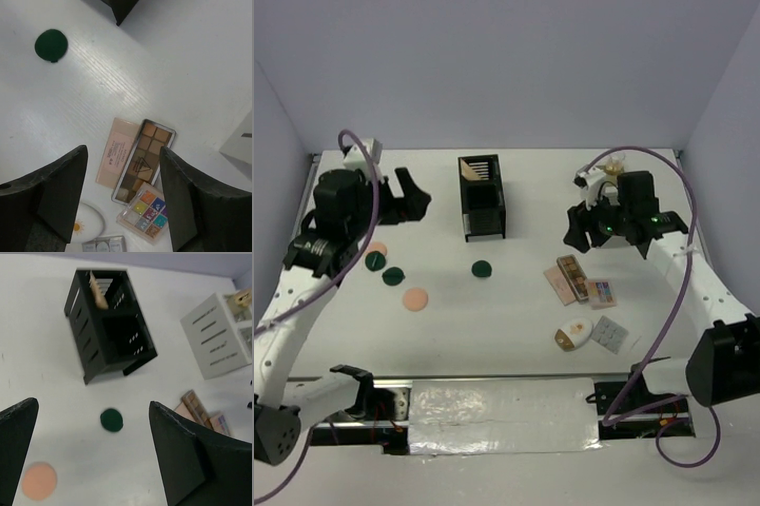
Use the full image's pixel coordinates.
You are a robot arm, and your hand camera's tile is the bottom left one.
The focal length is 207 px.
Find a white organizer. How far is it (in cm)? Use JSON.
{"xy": [223, 335], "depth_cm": 49.5}
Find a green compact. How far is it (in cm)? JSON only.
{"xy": [111, 420], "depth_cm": 44.4}
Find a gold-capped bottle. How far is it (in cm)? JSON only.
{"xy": [245, 296], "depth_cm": 47.4}
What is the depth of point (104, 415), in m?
0.441
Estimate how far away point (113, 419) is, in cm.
44.6
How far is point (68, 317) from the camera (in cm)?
48.3
